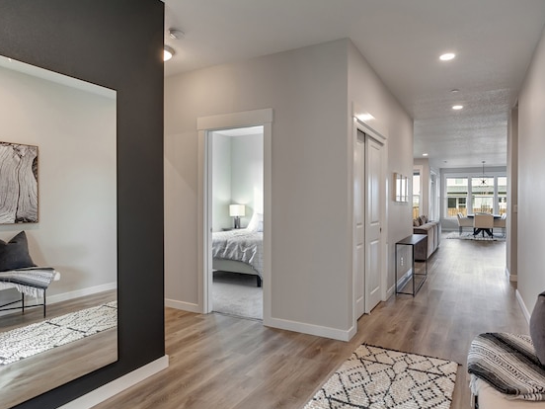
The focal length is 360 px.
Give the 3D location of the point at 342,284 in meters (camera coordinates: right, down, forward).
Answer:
(0.62, 0.70, 3.16)

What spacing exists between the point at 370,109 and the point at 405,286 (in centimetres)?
282

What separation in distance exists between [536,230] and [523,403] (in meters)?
2.33

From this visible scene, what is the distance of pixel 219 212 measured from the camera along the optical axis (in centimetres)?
764

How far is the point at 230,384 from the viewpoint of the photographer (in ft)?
7.91

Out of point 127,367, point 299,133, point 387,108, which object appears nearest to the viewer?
point 127,367

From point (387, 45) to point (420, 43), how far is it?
289 millimetres

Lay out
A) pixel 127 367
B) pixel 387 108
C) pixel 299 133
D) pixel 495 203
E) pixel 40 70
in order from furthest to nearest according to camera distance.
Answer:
pixel 495 203
pixel 387 108
pixel 299 133
pixel 127 367
pixel 40 70

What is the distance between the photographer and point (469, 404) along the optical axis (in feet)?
6.92

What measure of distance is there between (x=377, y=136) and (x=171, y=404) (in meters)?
3.28

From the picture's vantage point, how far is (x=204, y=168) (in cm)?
385

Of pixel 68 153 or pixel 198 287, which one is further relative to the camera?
pixel 198 287

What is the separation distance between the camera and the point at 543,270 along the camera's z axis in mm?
2874

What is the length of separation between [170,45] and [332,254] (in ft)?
7.97

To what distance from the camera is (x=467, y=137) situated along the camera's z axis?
7814 millimetres

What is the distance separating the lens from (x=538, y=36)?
3019 mm

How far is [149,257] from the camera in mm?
2546

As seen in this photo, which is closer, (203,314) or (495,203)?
(203,314)

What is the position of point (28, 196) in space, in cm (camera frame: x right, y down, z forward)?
(-126, -4, 192)

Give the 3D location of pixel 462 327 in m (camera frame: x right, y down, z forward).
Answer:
(1.87, 1.21, 3.45)

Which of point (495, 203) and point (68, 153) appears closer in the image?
point (68, 153)

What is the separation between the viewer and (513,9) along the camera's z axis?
2.63 m

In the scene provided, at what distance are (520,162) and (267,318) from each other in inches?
137
